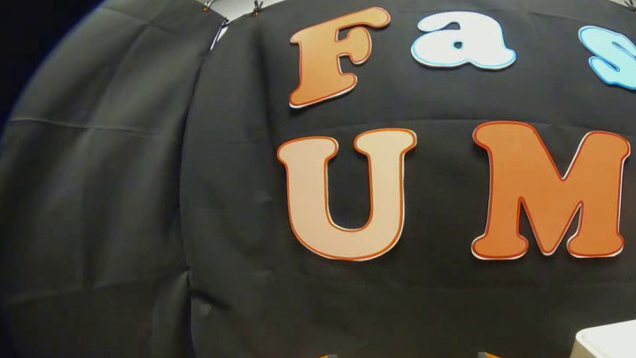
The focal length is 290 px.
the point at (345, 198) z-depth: 0.558 metres.
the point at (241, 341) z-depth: 0.565 metres.
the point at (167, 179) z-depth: 0.599 metres.
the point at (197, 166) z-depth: 0.630 metres.
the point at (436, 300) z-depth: 0.453 metres.
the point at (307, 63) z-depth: 0.648 metres.
